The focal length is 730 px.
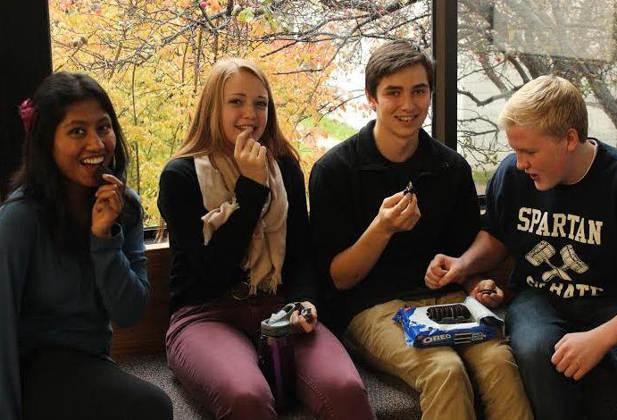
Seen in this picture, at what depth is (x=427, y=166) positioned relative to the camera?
2.11 m

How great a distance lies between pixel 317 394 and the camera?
67.8 inches

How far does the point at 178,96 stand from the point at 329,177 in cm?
65

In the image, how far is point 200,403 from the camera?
182 centimetres

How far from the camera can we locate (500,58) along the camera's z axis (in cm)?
280

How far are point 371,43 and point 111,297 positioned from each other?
1.38m

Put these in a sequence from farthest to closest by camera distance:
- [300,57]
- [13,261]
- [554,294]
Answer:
1. [300,57]
2. [554,294]
3. [13,261]

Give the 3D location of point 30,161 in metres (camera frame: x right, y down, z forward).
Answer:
(-0.65, -0.11, 1.72)

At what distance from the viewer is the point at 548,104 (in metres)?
1.83

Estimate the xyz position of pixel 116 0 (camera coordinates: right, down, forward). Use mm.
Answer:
(-608, -663, 2307)

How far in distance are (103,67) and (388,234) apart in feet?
3.52

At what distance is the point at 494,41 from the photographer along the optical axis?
2782 millimetres

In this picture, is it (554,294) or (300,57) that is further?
(300,57)

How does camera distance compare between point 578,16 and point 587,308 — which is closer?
point 587,308

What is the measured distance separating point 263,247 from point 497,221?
686mm

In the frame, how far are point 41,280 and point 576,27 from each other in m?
2.30

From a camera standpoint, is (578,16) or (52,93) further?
(578,16)

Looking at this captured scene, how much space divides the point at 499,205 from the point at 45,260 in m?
1.22

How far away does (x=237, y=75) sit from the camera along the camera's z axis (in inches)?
77.6

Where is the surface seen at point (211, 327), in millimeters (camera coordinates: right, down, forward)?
(-251, 303, 1887)

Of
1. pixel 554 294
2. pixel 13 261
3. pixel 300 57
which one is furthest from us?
pixel 300 57

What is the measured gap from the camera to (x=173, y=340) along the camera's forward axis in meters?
1.92

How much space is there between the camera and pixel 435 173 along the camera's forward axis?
2102mm
